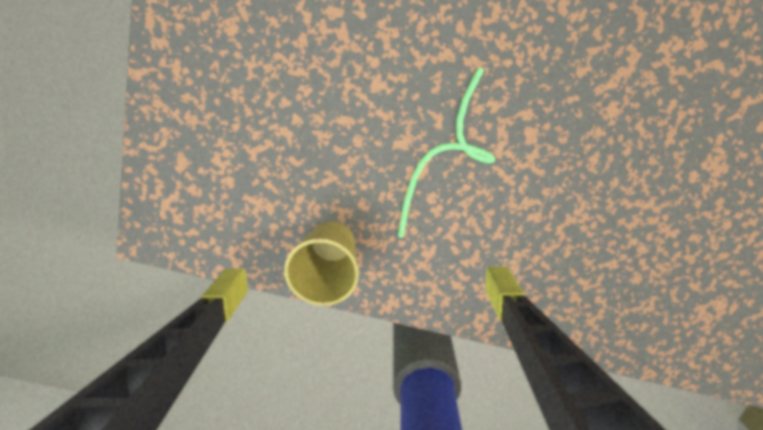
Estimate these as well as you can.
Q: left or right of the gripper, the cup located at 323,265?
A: left
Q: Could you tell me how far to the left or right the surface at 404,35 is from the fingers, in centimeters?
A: right 2.5 cm
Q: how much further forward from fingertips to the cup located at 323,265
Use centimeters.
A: ~29.2 cm
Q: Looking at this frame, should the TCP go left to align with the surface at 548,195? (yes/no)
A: no
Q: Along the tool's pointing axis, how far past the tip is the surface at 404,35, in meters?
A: ~0.299 m
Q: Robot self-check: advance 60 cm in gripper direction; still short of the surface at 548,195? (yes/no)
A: no
